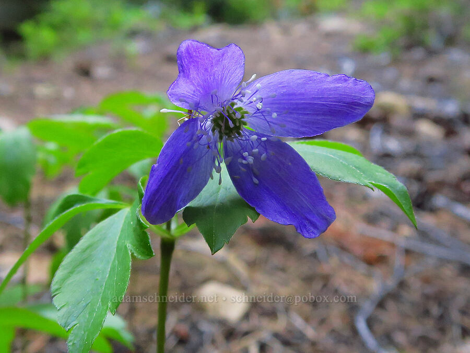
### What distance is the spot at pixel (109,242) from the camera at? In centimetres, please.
I'd estimate 9.7 cm.

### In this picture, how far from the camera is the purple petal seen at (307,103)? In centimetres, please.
10.1 cm from the camera.

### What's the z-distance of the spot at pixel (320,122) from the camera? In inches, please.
About 4.0 in from the camera.

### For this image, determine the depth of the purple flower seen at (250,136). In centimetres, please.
The purple flower seen at (250,136) sits about 10.2 cm away.

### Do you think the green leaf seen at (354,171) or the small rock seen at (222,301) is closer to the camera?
I'd say the green leaf.

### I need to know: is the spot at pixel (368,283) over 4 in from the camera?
yes

